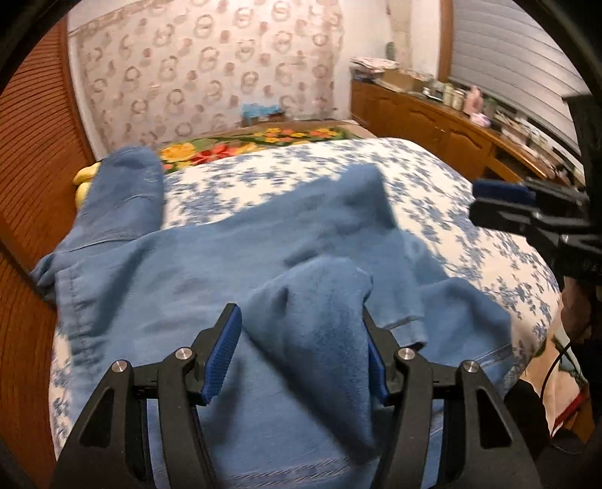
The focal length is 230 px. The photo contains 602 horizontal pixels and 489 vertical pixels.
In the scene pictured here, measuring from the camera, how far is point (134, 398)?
5.4 centimetres

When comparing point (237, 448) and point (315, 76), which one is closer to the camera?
point (237, 448)

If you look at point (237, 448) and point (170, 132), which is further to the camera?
point (170, 132)

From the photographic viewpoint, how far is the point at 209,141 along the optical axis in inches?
45.78

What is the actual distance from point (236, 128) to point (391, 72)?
55.72 inches

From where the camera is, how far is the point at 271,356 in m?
0.125

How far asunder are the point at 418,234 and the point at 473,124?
1358mm

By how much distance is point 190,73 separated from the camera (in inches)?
50.65

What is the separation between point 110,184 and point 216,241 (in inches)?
9.47

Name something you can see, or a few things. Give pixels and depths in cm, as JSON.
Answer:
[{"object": "wooden dresser", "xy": [433, 117], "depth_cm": 115.9}]

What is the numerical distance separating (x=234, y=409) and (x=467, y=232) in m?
0.323

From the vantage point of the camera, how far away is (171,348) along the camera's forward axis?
13.9 centimetres

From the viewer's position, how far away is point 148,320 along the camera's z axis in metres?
0.151

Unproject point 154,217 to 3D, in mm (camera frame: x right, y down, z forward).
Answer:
(-160, -41, 229)

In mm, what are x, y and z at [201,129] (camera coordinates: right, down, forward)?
(-799, -1061, 1674)

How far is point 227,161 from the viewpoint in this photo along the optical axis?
0.373 m

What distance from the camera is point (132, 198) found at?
0.226 m

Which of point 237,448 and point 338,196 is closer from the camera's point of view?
point 237,448
